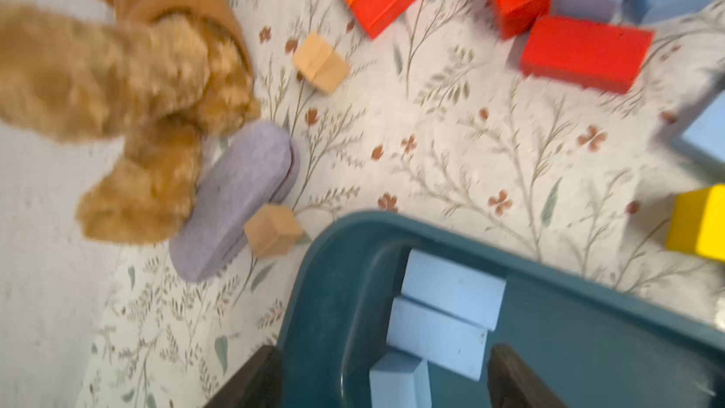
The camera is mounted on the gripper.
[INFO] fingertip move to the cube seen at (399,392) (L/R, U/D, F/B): 0.004 metres right, 0.082 metres down, 0.038 metres forward
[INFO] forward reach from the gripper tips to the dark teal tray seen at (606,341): 0.043 metres
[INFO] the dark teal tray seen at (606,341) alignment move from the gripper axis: 0.114 metres right, 0.049 metres down
